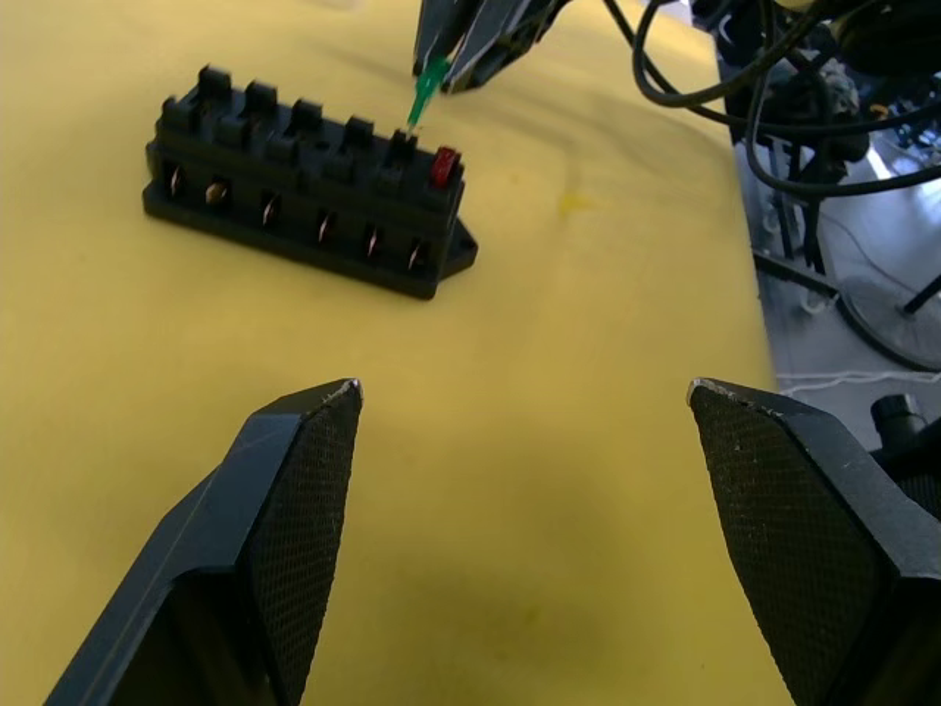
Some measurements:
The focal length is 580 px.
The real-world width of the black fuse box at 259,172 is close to 2 inches.
